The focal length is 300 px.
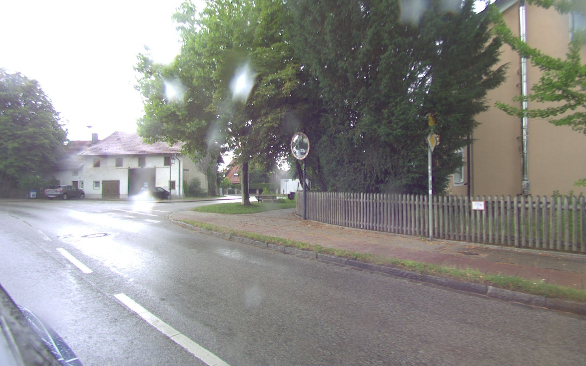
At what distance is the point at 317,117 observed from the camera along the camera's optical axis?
977 centimetres

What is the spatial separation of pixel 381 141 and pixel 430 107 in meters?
1.36

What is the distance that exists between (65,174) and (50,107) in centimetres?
806

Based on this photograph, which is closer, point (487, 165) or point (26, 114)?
point (487, 165)

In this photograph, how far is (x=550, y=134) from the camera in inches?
425

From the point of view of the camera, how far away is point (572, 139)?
34.8ft

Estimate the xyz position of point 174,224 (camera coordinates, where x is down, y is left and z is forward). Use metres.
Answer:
(1.57, 4.40, 11.75)

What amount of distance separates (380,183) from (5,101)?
138 feet

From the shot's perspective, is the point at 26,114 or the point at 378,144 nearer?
the point at 378,144

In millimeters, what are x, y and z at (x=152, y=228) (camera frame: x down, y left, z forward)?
(1583, 4717, 10568)

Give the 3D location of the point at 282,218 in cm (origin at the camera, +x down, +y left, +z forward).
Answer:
(142, 22, 1206)

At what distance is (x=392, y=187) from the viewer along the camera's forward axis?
8124 millimetres

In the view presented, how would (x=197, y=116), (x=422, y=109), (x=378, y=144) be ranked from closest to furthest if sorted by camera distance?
(x=422, y=109)
(x=378, y=144)
(x=197, y=116)

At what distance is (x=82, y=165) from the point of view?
38.1m

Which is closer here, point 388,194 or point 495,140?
point 388,194

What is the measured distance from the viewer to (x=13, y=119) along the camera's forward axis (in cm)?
3353

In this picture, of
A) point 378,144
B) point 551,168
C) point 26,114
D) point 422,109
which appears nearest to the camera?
point 422,109

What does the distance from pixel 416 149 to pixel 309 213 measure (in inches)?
186

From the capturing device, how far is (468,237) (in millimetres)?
6758

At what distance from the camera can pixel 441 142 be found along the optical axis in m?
7.49

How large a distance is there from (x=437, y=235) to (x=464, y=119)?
10.7ft

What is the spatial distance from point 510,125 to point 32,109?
48218mm

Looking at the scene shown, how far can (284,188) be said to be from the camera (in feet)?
179
